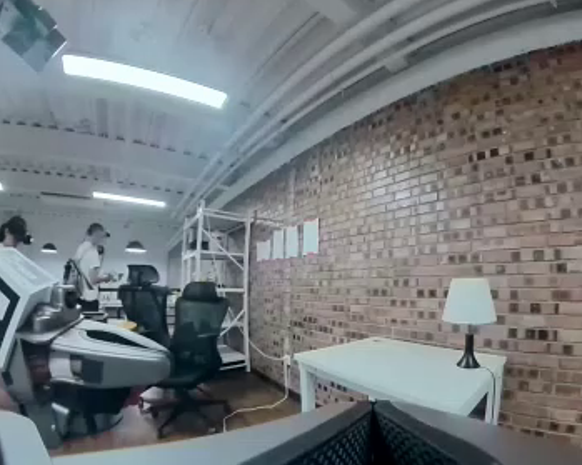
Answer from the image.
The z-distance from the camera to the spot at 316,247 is 213.3 cm.
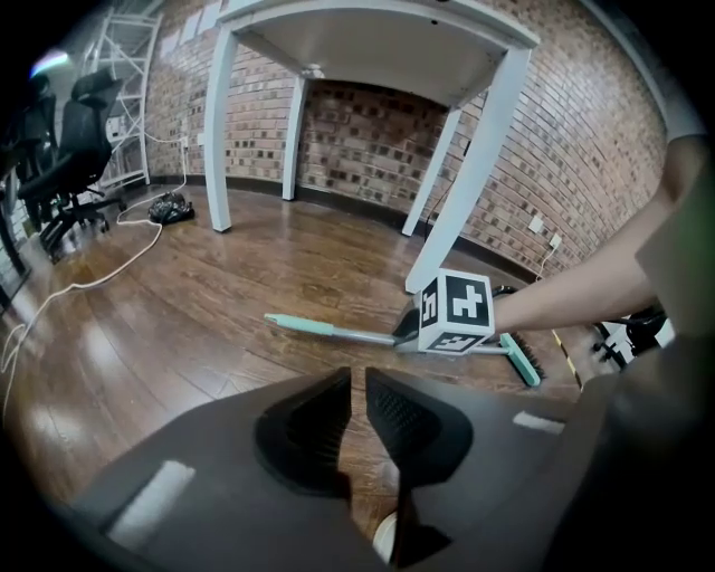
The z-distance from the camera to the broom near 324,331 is 29.5 cm.
